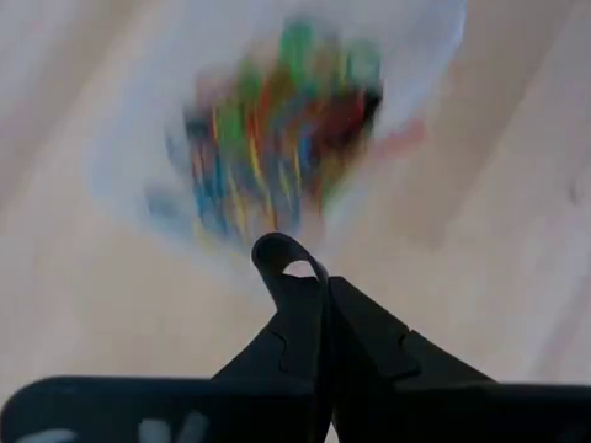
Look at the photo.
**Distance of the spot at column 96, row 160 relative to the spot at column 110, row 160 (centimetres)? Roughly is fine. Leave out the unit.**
1

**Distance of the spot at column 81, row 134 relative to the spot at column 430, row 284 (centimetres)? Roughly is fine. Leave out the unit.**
27

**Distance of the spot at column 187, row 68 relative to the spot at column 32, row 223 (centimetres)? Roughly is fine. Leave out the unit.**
16

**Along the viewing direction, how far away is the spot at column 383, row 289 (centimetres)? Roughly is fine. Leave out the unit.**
28

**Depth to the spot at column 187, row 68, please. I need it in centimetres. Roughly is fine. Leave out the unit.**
29

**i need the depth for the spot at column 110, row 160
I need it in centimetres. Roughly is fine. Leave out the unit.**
28

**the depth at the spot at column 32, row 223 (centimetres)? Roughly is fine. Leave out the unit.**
27

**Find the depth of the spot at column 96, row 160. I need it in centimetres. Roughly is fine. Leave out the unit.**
28

